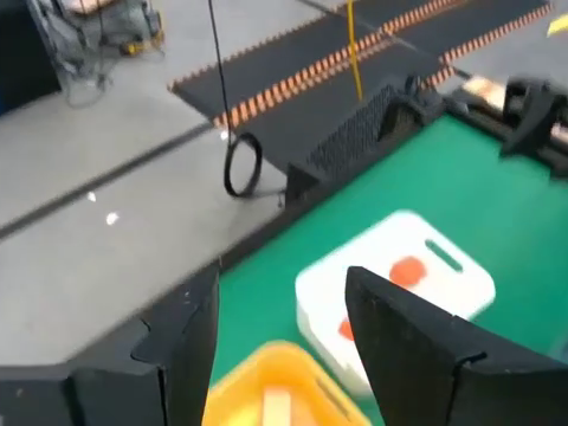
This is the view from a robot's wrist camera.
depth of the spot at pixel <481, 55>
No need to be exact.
261 cm from the camera.
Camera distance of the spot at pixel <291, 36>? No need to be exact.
Around 267 cm.
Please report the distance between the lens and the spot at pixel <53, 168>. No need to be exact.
Roughly 178 cm.
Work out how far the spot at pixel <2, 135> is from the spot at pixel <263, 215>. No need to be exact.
approx 149 cm
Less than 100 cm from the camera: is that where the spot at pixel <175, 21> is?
Nope
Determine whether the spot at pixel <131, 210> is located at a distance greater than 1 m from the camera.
Yep
